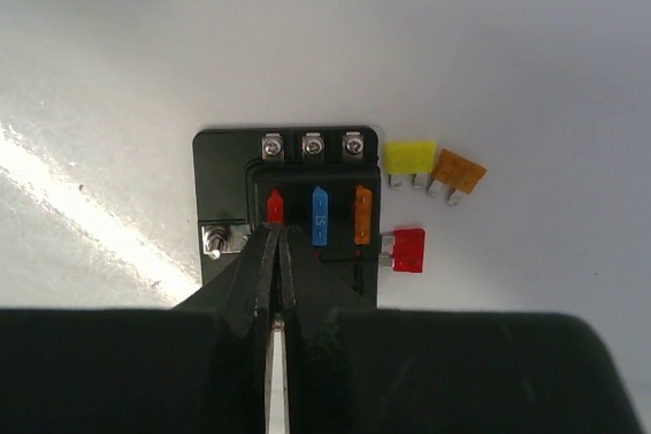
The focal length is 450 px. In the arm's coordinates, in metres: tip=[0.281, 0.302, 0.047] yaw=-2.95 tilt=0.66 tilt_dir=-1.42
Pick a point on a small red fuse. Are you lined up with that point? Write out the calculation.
Small red fuse: pixel (274, 207)
Where the gripper would land, going straight down: (269, 206)
Offset right in the picture ≈ 0.002 m
Offset up in the picture ≈ 0.007 m
Picture right, in the arm's axes = (cos(yaw), sin(yaw)) = (cos(-2.95), sin(-2.95)) = (-0.982, -0.190)
Picture up, in the arm's axes = (-sin(yaw), cos(yaw)) = (0.190, -0.982)
Move = offset right × picture right + offset up × picture up = 0.002 × (-0.982, -0.190) + 0.007 × (0.190, -0.982) = (-0.001, -0.007) m
Target = tip + move = (0.281, 0.302) + (-0.001, -0.007) = (0.280, 0.295) m
Distance to move = √((-0.001)² + (-0.007)²) = 0.007 m
Lined up (within 0.02 m)? 0.007 < 0.02, so yes
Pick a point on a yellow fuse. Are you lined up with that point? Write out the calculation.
Yellow fuse: pixel (406, 158)
Where the gripper would land, going straight down: (269, 206)
Offset right in the picture ≈ 0.054 m
Offset up in the picture ≈ 0.020 m
Picture right, in the arm's axes = (cos(yaw), sin(yaw)) = (cos(-2.95), sin(-2.95)) = (-0.982, -0.190)
Picture up, in the arm's axes = (-sin(yaw), cos(yaw)) = (0.190, -0.982)
Move = offset right × picture right + offset up × picture up = 0.054 × (-0.982, -0.190) + 0.020 × (0.190, -0.982) = (-0.049, -0.030) m
Target = tip + move = (0.281, 0.302) + (-0.049, -0.030) = (0.232, 0.272) m
Distance to move = √((-0.049)² + (-0.030)²) = 0.057 m
Lined up (within 0.02 m)? 0.057 ≥ 0.02, so no
